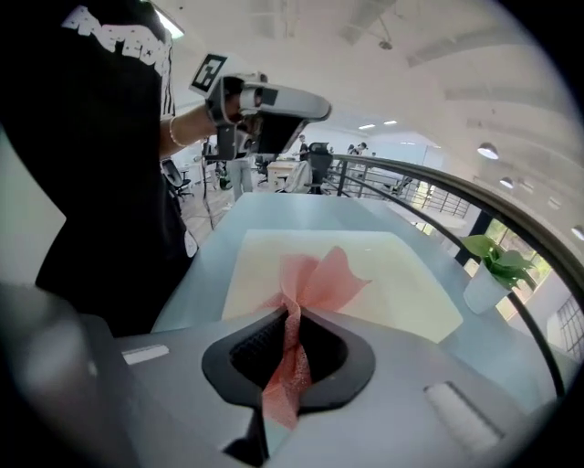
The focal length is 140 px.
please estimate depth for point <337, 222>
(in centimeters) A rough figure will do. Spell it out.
Forty-seven centimetres.
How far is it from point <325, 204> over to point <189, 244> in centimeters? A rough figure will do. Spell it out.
Fifty-five centimetres.
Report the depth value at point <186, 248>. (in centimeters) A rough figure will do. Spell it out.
Twenty-five centimetres.
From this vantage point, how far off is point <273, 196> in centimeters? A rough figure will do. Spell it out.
Sixty-six centimetres.
